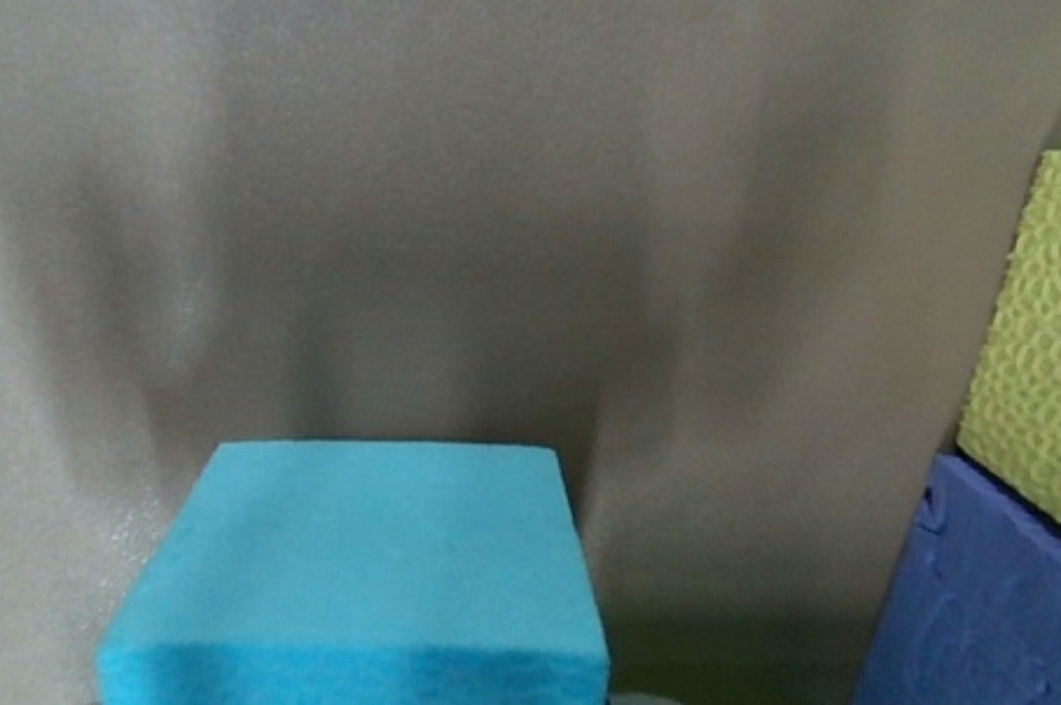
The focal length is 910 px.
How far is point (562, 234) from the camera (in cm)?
15.4
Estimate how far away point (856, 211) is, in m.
0.158
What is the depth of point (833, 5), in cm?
14.7
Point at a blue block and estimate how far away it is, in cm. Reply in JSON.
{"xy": [356, 657], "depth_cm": 10.0}
